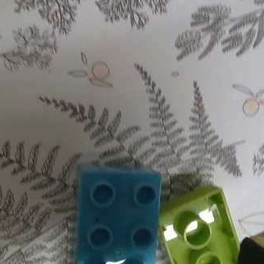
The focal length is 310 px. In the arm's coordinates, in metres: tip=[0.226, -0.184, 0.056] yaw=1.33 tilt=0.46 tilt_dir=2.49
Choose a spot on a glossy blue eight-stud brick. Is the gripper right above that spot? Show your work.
Glossy blue eight-stud brick: at (117, 243)
Where the gripper would land: (96, 229)
Offset right in the picture ~ 0.009 m
Offset up in the picture ~ -0.007 m
Picture right, in the arm's axes = (cos(yaw), sin(yaw)) = (cos(1.33), sin(1.33)) = (0.238, 0.971)
Picture up, in the arm's axes = (-sin(yaw), cos(yaw)) = (-0.971, 0.238)
Move = offset right * picture right + offset up * picture up = 0.009 * (0.238, 0.971) + (-0.007) * (-0.971, 0.238) = (0.009, 0.007) m
Goal = tip + move = (0.226, -0.184) + (0.009, 0.007) = (0.235, -0.177) m
Distance to move = sqrt(0.009**2 + 0.007**2) = 0.011 m
Lined up (within 0.02 m)? 0.011 < 0.02, so yes
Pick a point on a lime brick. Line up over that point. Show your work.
Lime brick: at (201, 263)
Where the gripper would land: (96, 229)
Offset right in the picture ~ 0.050 m
Offset up in the picture ~ -0.024 m
Picture right, in the arm's axes = (cos(yaw), sin(yaw)) = (cos(1.33), sin(1.33)) = (0.238, 0.971)
Picture up, in the arm's axes = (-sin(yaw), cos(yaw)) = (-0.971, 0.238)
Move = offset right * picture right + offset up * picture up = 0.050 * (0.238, 0.971) + (-0.024) * (-0.971, 0.238) = (0.035, 0.043) m
Goal = tip + move = (0.226, -0.184) + (0.035, 0.043) = (0.261, -0.141) m
Distance to move = sqrt(0.035**2 + 0.043**2) = 0.055 m
Lined up before the move (within 0.02 m)? 0.055 >= 0.02, so no
